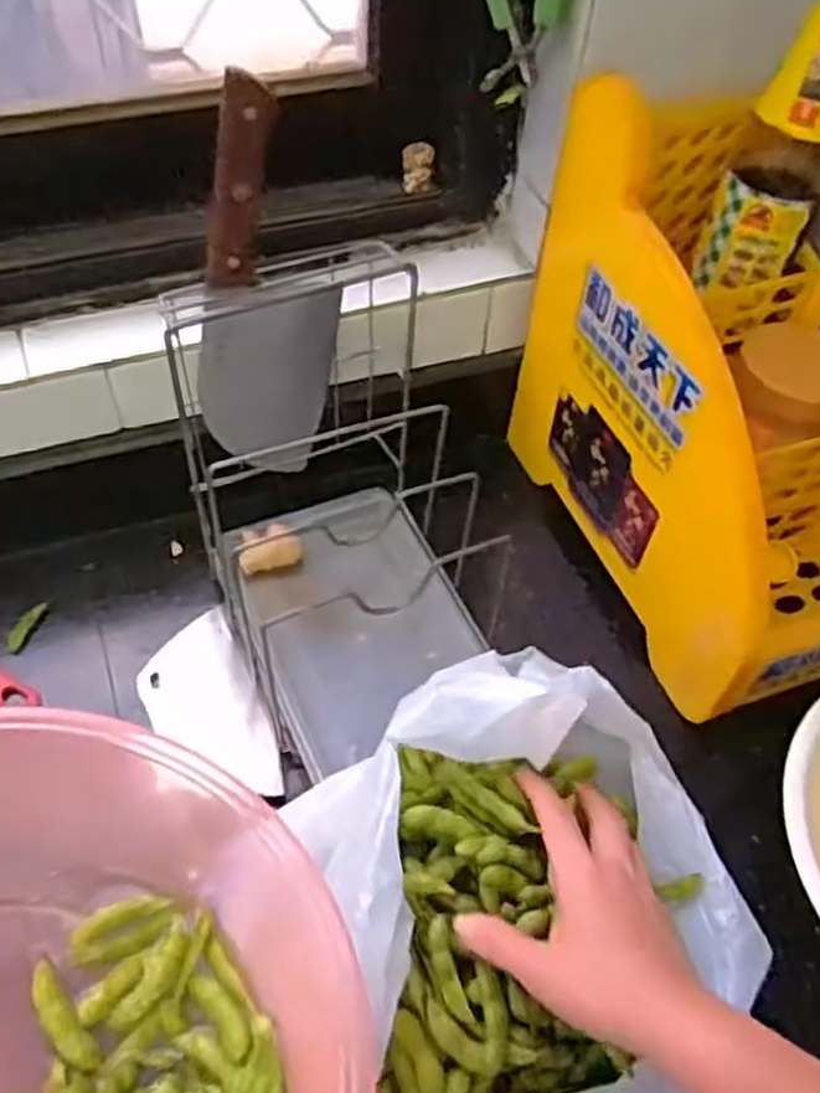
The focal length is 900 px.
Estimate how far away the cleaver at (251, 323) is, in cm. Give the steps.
Endpoints: (272, 93), (249, 464)
Actual size ≈ 24.3 cm
Size in the image = √((272 − 249)² + (464 − 93)²) = 372 px
Depth = focal length × actual size ÷ size in the image = 900 × 24.3 ÷ 372 = 58.8 cm
